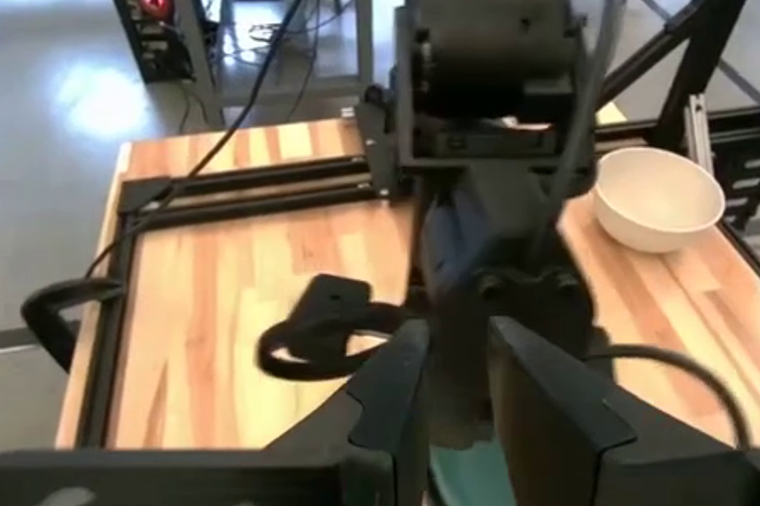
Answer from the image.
- width (the white bowl): 155mm
